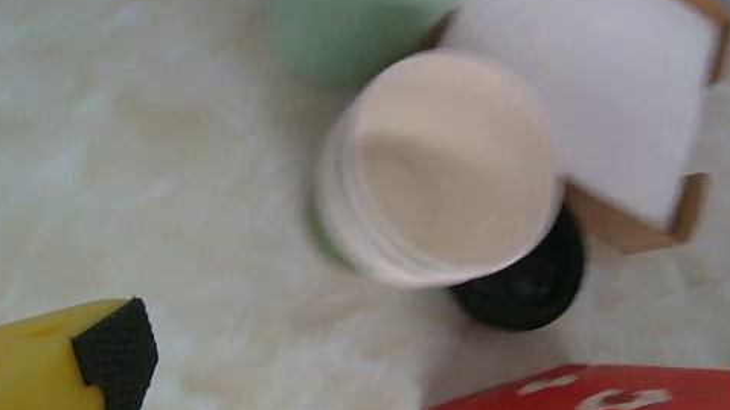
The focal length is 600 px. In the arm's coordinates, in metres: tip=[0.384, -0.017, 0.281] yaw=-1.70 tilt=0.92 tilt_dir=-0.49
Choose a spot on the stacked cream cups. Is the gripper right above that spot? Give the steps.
Stacked cream cups: pixel (441, 171)
Going straight down, the gripper lands at: (235, 349)
Offset right in the picture ≈ 0.082 m
Offset up in the picture ≈ 0.087 m
Picture right, in the arm's axes = (cos(yaw), sin(yaw)) = (cos(-1.70), sin(-1.70)) = (-0.129, -0.992)
Picture up, in the arm's axes = (-sin(yaw), cos(yaw)) = (0.992, -0.129)
Move = offset right × picture right + offset up × picture up = 0.082 × (-0.129, -0.992) + 0.087 × (0.992, -0.129) = (0.076, -0.093) m
New position = tip + move = (0.384, -0.017) + (0.076, -0.093) = (0.460, -0.110) m
Length of the move = √(0.076² + (-0.093)²) = 0.120 m
Lined up (within 0.02 m)? 0.120 ≥ 0.02, so no
